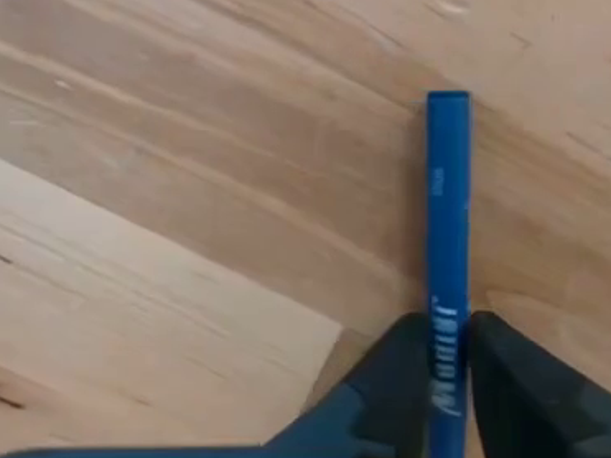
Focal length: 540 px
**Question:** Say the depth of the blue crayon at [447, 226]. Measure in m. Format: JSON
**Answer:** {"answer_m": 0.092}

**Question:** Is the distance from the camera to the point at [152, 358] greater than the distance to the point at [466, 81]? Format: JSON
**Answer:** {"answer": true}

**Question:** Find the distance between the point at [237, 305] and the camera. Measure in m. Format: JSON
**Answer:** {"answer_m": 0.110}

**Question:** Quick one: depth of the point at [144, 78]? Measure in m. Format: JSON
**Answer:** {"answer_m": 0.103}

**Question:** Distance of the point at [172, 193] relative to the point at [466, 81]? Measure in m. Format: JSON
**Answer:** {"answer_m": 0.058}

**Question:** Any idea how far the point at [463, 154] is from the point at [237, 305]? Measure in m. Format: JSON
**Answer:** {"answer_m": 0.053}

